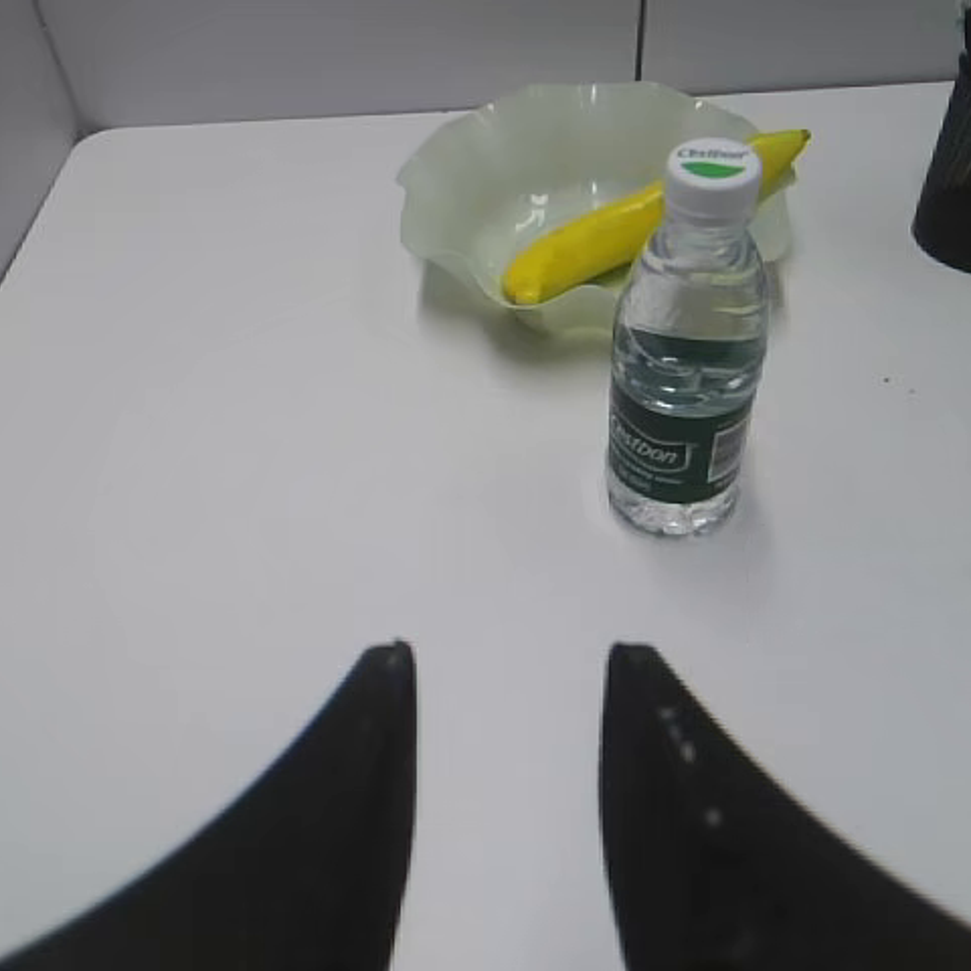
Operator: What would you say the width of the bottle is (millimeters)? Answer in JSON.
Robot: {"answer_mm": 54}
